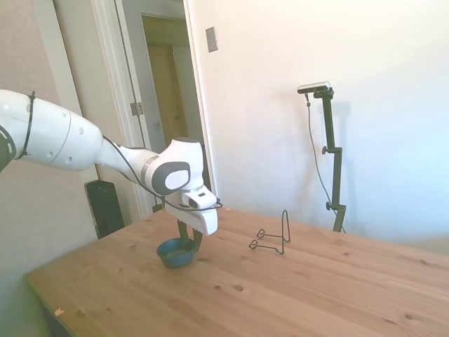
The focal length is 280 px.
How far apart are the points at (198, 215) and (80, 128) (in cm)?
38.2
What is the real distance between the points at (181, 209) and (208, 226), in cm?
11.4
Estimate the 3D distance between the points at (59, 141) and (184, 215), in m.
0.416
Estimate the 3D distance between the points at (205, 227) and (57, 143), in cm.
41.6
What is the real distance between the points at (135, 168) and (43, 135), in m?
0.261
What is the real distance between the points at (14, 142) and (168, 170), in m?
0.300
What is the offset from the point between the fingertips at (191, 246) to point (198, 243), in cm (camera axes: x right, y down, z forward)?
2.4, -1.8, -2.7
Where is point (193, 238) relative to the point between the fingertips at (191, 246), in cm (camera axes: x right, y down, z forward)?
1.1, -3.7, -4.3
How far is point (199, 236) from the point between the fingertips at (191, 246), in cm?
6.2
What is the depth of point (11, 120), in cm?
40.8
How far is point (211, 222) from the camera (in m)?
0.737
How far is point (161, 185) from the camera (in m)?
0.645
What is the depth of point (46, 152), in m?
0.452
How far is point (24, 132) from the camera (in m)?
0.421
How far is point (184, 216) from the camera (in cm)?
79.9
